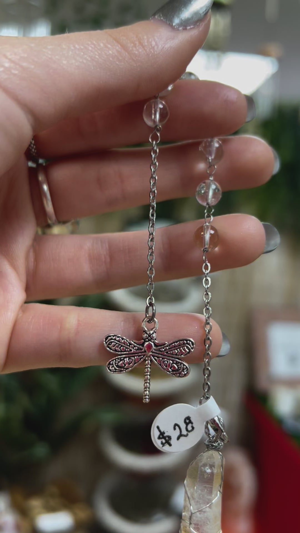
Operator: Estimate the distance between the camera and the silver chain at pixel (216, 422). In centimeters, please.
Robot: 17.1 cm
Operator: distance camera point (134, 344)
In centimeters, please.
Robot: 17.6 cm
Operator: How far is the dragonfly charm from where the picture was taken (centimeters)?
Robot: 17.7 cm
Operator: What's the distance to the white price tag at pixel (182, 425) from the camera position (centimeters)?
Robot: 17.1 cm
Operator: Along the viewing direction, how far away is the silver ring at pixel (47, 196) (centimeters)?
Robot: 19.2 cm
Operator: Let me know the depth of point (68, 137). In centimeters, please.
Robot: 19.0 cm
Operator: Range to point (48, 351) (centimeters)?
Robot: 17.7 cm
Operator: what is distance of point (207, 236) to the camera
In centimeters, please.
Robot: 17.9 cm
